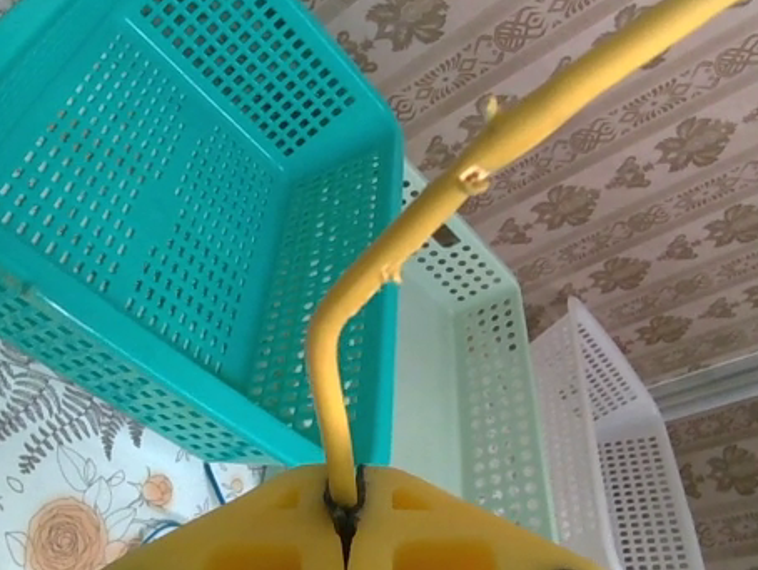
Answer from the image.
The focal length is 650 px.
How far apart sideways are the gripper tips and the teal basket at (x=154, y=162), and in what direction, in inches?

left by 5 in

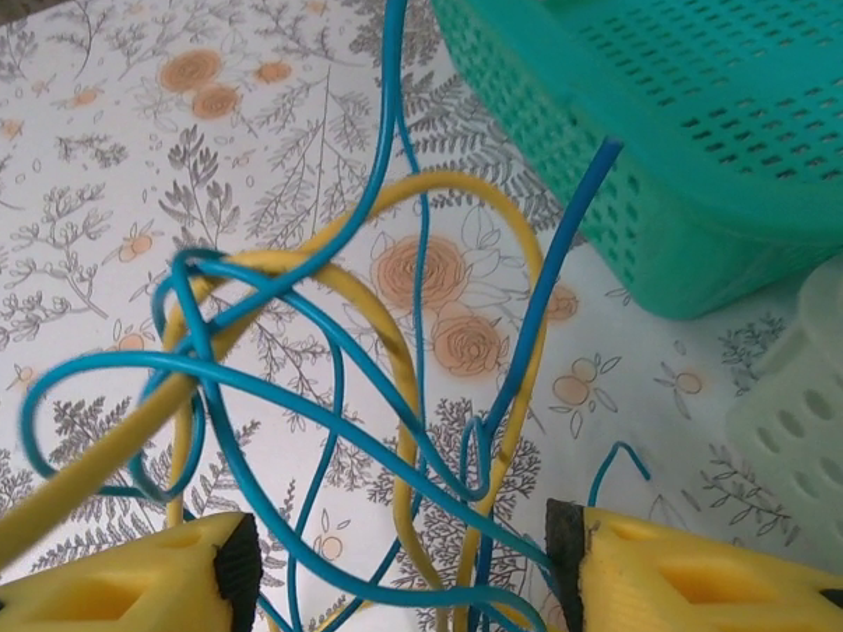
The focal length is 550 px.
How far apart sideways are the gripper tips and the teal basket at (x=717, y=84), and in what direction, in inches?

right by 6 in

